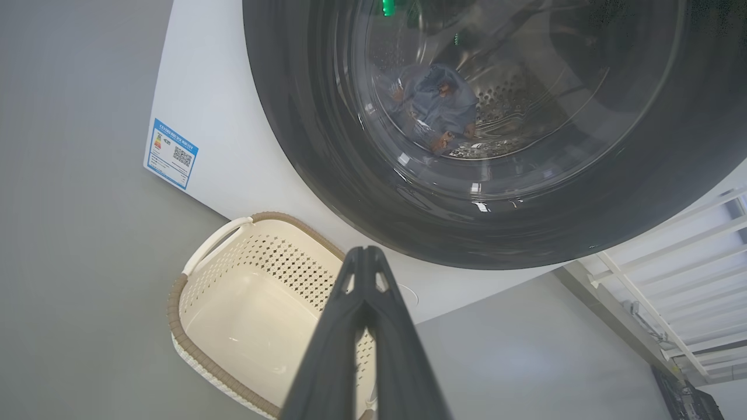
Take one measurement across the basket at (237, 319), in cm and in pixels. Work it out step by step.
Actual size ~ 22.4 cm
Endpoints: (211, 383), (283, 214)
Apparent size = sqrt((283 - 211)**2 + (383 - 214)**2) = 184 px
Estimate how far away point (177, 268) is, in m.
0.421
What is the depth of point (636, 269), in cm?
119.1
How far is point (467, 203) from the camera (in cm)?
36.9
